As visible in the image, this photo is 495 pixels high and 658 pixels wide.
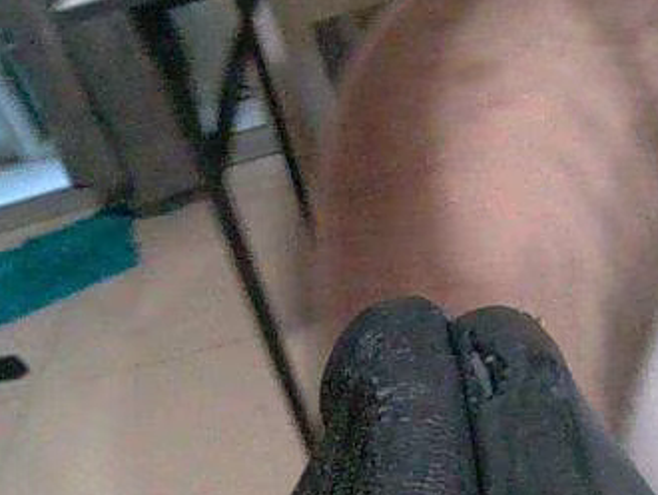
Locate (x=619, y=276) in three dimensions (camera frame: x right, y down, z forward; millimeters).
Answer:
(199, 20, 543)

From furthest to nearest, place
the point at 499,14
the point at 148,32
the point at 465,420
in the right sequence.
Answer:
the point at 148,32 > the point at 499,14 > the point at 465,420

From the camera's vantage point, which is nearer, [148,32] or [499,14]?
[499,14]

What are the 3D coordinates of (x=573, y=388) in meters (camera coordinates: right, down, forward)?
(0.023, 0.013, 0.074)

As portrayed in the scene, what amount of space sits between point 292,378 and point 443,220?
587mm

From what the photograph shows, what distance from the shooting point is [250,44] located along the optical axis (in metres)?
0.958

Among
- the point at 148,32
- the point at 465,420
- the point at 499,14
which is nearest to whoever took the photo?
the point at 465,420

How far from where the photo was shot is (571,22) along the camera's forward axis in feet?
1.847

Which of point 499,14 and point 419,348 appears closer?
point 419,348

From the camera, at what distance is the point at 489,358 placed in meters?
0.075

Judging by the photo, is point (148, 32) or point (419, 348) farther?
point (148, 32)

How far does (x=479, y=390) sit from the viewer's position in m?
0.072

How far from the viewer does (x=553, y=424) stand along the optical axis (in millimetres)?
66

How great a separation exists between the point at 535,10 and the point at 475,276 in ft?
0.733

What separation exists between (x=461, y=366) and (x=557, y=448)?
0.014 m

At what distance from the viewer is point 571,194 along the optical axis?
52.0 cm

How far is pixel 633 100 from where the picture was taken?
22.33 inches

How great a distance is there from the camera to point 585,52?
55.9 cm

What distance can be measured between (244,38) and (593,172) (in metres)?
0.531

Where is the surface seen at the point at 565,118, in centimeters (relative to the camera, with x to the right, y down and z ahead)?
(15.8, -8.6, 53.5)

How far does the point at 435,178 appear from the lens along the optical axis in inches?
18.65

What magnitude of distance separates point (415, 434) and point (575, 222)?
47.5cm
